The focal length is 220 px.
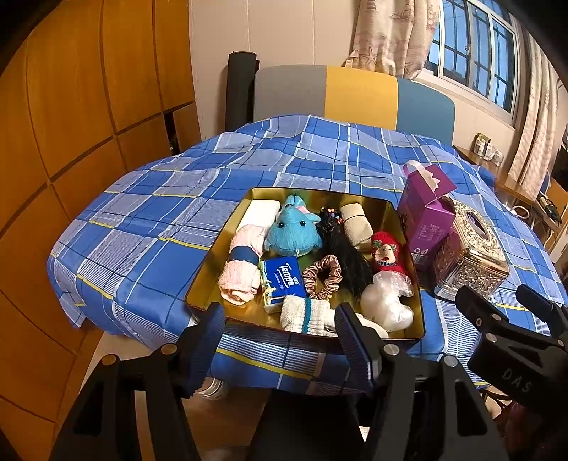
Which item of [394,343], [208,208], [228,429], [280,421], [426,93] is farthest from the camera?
[426,93]

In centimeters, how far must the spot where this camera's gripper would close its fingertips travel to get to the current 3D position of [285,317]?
10.2

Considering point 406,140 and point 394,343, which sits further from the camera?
point 406,140

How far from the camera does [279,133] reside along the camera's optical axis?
80.0 centimetres

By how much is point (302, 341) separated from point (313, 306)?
0.127ft

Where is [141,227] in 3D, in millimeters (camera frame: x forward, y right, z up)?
(423, -310, 46)

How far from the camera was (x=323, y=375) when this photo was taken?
0.739 ft

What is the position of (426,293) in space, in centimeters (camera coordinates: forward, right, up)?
(27.3, 22.6, -7.0)

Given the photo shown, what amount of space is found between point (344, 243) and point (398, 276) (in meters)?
0.095

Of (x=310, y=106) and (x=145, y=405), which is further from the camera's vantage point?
(x=310, y=106)

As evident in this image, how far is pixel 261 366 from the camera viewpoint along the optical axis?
0.239 meters

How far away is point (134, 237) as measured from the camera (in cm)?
39.9

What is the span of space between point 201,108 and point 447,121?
5.155 feet

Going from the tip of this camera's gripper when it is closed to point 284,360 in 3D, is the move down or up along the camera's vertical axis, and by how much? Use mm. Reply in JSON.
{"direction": "down", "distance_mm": 99}

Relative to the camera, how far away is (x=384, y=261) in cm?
28.1

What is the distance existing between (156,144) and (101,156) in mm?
391

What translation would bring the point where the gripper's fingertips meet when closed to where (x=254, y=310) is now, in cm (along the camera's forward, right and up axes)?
(14.6, -3.1, -4.7)

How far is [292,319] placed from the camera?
0.723ft

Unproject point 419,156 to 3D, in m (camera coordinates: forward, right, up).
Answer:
(0.685, 0.562, 0.364)

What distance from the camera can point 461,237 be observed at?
225 millimetres

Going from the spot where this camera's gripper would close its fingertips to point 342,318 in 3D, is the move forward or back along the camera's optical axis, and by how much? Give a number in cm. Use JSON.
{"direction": "back", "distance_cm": 3.0}

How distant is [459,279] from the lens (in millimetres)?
229

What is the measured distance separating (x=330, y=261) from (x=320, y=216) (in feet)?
0.401

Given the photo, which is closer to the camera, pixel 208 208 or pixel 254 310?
pixel 254 310

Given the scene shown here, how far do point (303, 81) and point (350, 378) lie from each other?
46.82 inches

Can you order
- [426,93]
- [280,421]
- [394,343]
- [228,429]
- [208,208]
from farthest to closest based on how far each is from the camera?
[426,93]
[228,429]
[208,208]
[280,421]
[394,343]

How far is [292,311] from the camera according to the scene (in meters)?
0.227
